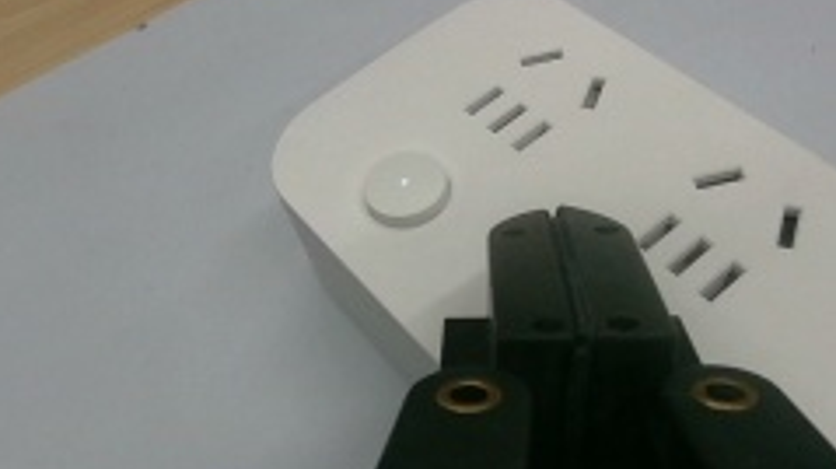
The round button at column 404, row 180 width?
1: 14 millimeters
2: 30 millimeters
1
